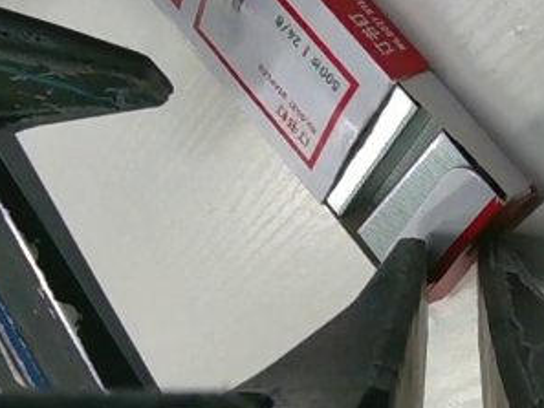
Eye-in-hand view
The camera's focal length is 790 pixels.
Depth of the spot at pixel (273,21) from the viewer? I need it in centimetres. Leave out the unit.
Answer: 15.7
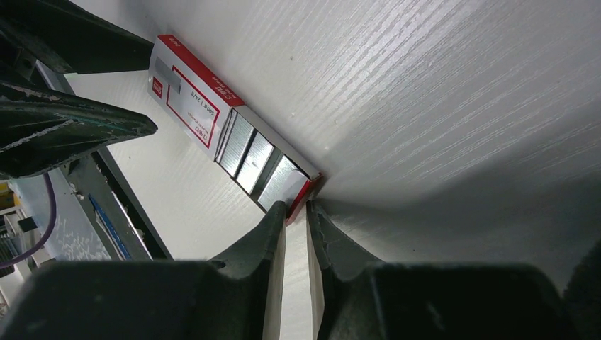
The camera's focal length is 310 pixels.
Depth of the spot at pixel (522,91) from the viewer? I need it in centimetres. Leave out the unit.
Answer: 8.8
